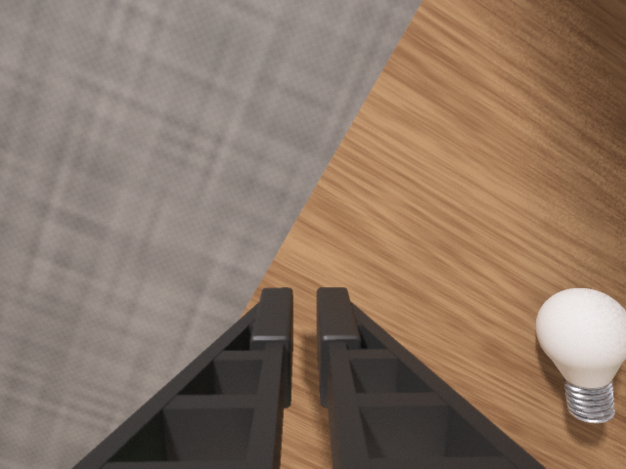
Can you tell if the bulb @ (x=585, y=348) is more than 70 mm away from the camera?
yes
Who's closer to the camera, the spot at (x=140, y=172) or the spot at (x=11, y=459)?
the spot at (x=140, y=172)
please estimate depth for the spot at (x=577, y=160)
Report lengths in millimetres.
120 mm
